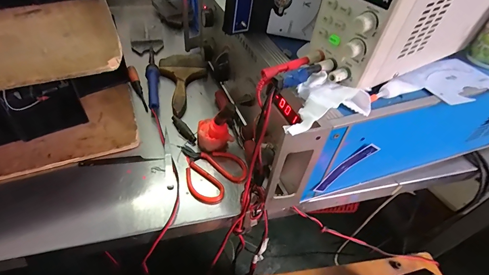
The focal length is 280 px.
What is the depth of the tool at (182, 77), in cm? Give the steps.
Edge pixels: (181, 54), (181, 118)
True size parallel to the image plane ≈ 12.7 cm
Size in the image = 118 - 54 = 64 px
Depth = focal length * true size / size in the image = 280 * 12.7 / 64 = 55.6 cm
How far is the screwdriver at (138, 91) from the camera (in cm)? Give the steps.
Edge pixels: (132, 65), (145, 111)
True size parallel to the image plane ≈ 9.2 cm
Size in the image = sqrt((145 - 132)^2 + (111 - 65)^2) = 48 px
Depth = focal length * true size / size in the image = 280 * 9.2 / 48 = 53.7 cm
